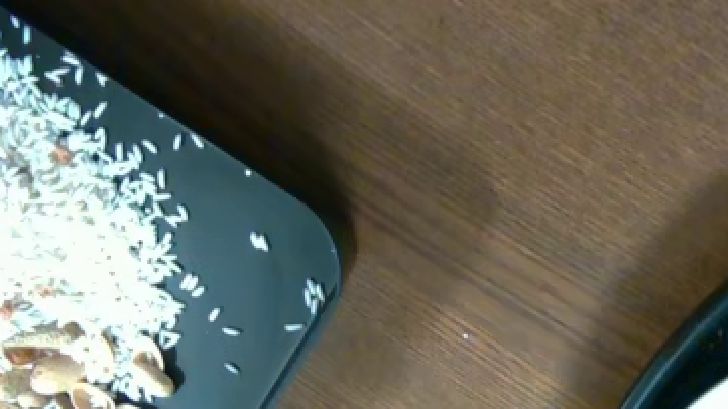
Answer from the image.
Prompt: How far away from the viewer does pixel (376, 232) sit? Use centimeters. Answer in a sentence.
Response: The distance from the camera to pixel (376, 232) is 24.2 cm.

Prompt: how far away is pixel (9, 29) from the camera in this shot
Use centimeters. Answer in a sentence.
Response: Pixel (9, 29) is at a depth of 26.8 cm.

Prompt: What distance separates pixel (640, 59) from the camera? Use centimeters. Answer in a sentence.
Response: In camera coordinates, pixel (640, 59) has a depth of 21.0 cm.

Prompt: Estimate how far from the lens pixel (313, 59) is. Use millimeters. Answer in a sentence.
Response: Pixel (313, 59) appears at a camera distance of 242 mm.

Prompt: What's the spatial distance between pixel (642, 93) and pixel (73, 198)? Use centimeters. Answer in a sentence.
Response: Going straight from pixel (642, 93) to pixel (73, 198) covers 21.1 cm.

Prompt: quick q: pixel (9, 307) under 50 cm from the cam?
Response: yes

